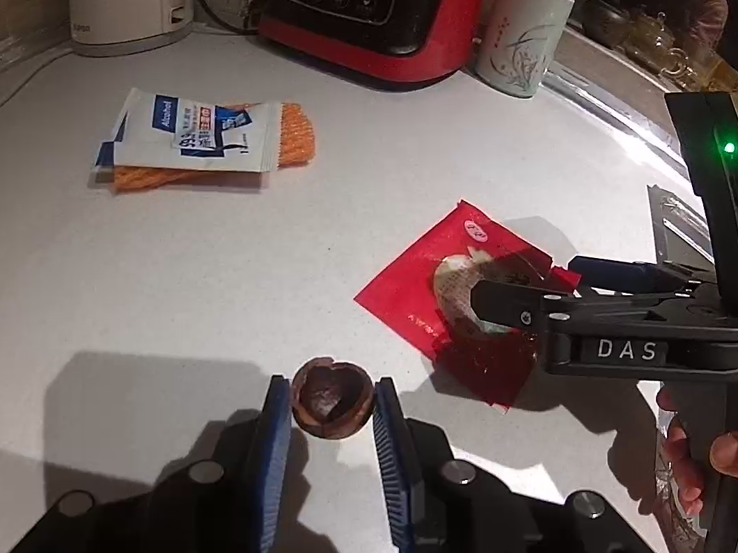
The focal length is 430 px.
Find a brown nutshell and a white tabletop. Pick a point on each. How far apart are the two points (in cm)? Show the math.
Brown nutshell: pixel (334, 407), depth ≈ 12.1 cm
White tabletop: pixel (24, 284), depth ≈ 18.5 cm
Difference in the image plane ≈ 16.6 cm
Depth difference = 18.5 - 12.1 = 6.4 cm
Straight-line distance = sqrt(difference in the image plane^2 + depth difference^2) = sqrt(16.6^2 + 6.4^2) = 17.8 cm
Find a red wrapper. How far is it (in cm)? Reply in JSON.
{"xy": [411, 284], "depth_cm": 22.2}
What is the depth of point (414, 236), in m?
0.25
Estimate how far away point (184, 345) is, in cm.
18.2
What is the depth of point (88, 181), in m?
0.24
